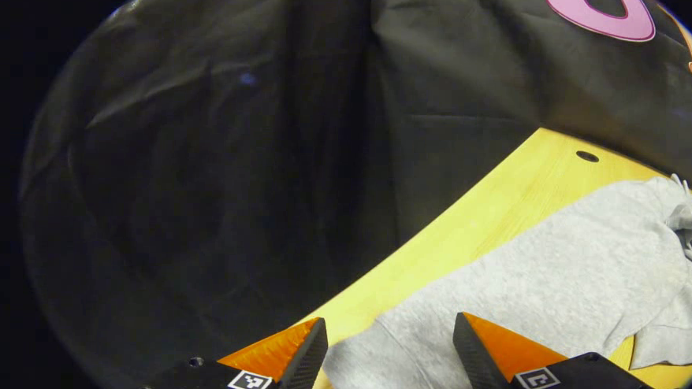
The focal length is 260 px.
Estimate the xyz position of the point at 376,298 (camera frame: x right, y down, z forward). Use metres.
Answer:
(0.024, 0.100, 0.197)

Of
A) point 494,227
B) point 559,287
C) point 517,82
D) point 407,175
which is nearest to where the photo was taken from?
point 559,287

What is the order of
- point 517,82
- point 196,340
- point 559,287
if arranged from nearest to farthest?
point 559,287, point 196,340, point 517,82

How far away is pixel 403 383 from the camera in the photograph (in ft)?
0.380

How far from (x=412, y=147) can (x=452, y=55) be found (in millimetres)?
306

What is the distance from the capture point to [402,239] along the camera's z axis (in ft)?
2.993

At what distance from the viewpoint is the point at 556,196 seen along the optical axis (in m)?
0.263

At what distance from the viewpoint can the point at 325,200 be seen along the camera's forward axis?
556 millimetres

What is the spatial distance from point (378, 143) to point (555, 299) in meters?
0.581

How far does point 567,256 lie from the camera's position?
0.172 metres

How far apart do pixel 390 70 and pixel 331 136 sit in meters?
0.265

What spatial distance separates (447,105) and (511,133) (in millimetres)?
182

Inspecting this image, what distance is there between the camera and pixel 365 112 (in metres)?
0.581

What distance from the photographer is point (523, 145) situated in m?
0.414

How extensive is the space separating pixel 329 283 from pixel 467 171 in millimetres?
510

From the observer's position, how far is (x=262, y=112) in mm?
364

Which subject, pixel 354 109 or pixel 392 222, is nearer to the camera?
pixel 354 109

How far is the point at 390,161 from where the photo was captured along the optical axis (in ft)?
2.342

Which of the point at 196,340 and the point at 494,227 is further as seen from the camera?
the point at 196,340

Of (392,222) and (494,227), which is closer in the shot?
(494,227)

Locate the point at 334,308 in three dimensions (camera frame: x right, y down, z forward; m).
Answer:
(-0.013, 0.110, 0.197)

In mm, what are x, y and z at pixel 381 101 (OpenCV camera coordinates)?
(82, -276, 610)

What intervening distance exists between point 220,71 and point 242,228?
0.290m
